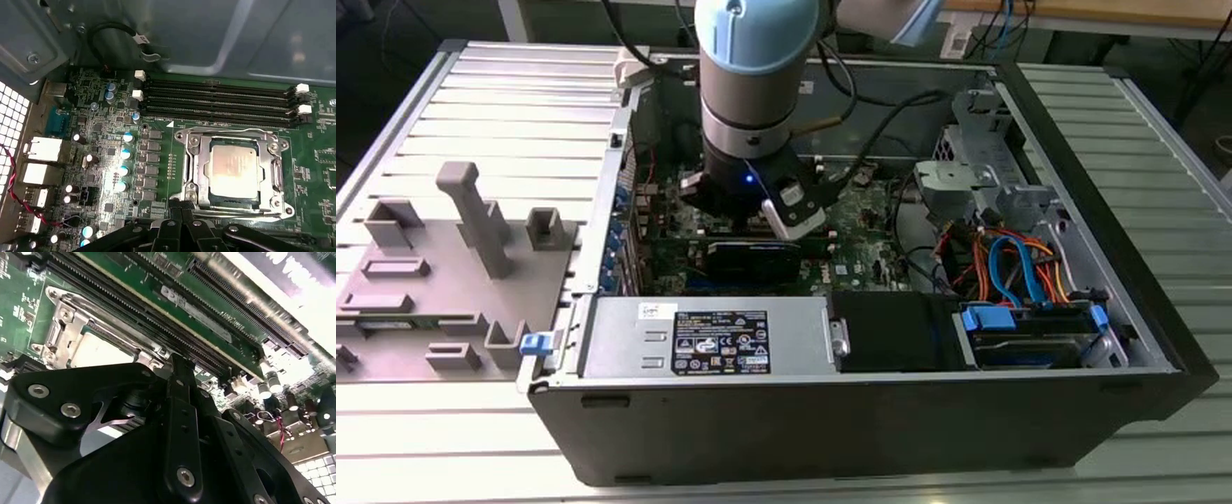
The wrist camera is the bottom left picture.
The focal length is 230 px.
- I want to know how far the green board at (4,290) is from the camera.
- 14.3 cm
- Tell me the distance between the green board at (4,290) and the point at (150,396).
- 12.4 cm
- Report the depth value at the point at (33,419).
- 6.6 cm
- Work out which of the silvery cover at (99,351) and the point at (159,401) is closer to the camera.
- the point at (159,401)
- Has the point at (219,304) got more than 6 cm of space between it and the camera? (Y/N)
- Y
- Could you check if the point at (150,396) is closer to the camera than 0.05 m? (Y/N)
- N
